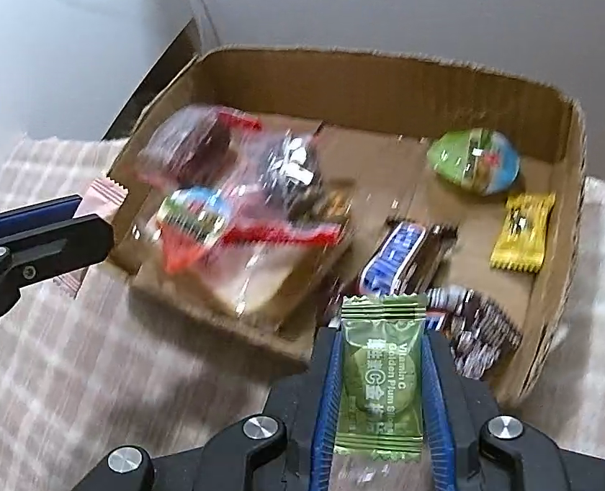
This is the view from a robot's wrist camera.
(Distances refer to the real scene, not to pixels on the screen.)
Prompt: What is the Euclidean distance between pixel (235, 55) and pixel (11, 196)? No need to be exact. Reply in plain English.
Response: distance from pixel (235, 55) to pixel (11, 196) is roughly 31 cm

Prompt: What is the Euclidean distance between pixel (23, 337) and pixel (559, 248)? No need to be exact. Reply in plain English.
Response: distance from pixel (23, 337) to pixel (559, 248) is roughly 37 cm

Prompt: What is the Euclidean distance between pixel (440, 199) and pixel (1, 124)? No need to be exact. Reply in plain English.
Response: distance from pixel (440, 199) to pixel (1, 124) is roughly 52 cm

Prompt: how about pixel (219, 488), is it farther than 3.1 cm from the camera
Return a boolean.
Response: true

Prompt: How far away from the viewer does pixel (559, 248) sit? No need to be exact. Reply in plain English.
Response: Along the camera's viewing axis, pixel (559, 248) is 17 cm out.

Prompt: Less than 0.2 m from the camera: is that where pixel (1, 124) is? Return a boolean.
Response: false

